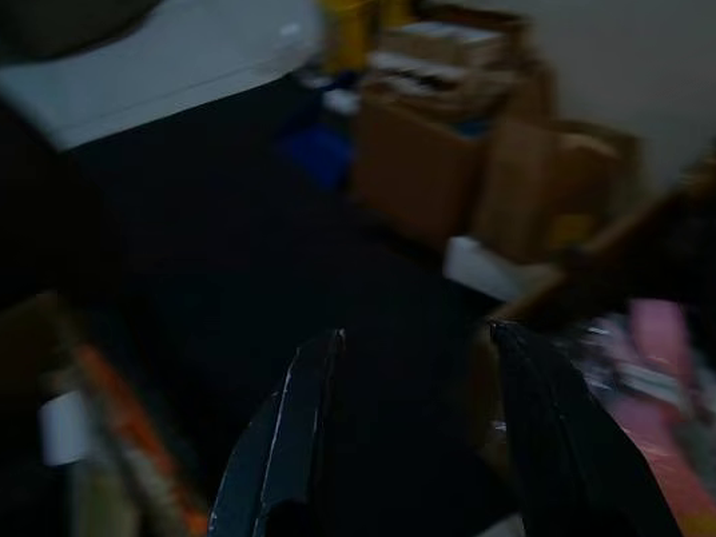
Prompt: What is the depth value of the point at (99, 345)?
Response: The distance from the camera to the point at (99, 345) is 33.9 cm.

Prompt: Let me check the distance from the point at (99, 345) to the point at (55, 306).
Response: As the crow flies, the point at (99, 345) to the point at (55, 306) is 4.6 cm.

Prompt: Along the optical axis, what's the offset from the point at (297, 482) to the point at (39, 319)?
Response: In this image, the point at (39, 319) is behind the point at (297, 482) by roughly 28.5 cm.

